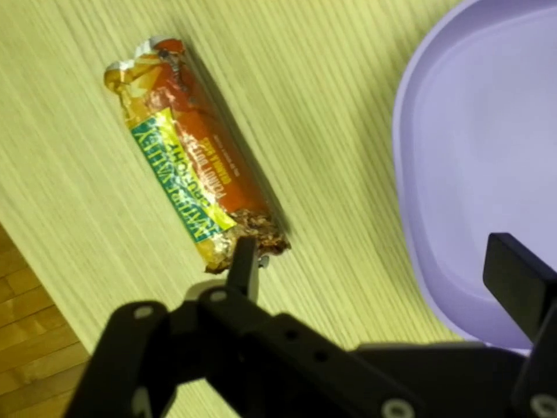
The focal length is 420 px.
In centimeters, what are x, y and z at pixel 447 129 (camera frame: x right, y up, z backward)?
(8.8, 4.1, -21.8)

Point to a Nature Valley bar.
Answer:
(187, 150)

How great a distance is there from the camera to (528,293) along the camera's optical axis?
0.125 m

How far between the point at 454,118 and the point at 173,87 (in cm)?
14.3

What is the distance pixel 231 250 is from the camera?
0.729 feet

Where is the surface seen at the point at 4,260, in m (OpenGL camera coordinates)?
(-0.679, -0.129, -1.077)

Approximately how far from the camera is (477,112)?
215 mm

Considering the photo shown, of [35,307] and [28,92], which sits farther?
[35,307]

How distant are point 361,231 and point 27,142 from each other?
0.635 feet

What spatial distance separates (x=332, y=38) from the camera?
0.700ft

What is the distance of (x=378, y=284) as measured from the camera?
0.805ft

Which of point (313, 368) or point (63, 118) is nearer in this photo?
point (313, 368)

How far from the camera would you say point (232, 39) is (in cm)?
21.8

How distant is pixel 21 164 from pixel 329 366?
0.764 ft

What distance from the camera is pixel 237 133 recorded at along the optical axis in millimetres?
230

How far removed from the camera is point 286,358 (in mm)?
83

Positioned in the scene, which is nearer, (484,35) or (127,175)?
(484,35)

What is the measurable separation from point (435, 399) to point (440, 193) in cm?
16.6
